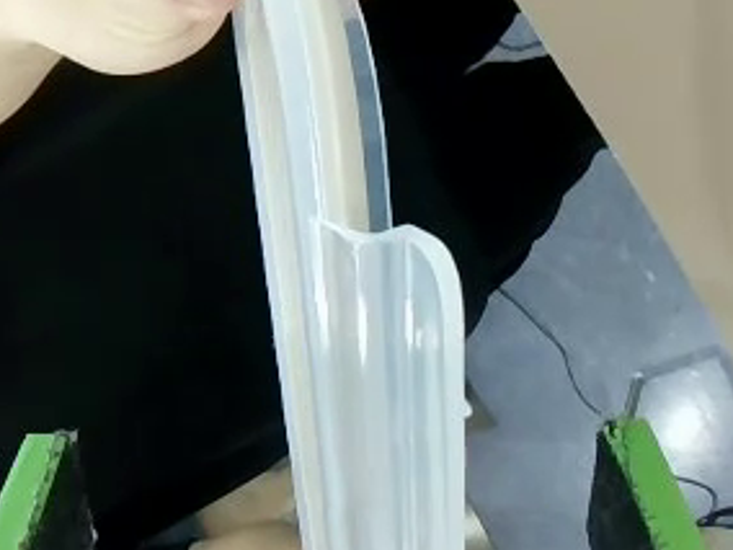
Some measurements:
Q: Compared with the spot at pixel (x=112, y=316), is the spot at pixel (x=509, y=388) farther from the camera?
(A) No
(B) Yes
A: B
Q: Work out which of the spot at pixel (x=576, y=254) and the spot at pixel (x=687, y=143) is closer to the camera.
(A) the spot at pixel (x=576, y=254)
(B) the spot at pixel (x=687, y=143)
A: B
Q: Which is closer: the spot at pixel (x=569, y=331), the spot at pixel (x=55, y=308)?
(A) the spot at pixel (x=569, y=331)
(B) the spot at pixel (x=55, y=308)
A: B
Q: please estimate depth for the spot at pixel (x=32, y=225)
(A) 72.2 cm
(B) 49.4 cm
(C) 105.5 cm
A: B
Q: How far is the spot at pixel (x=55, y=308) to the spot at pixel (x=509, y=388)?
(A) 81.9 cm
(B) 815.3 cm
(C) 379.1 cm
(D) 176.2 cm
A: D
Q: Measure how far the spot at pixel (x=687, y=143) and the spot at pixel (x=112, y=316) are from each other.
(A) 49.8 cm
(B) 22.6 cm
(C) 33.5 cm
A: C
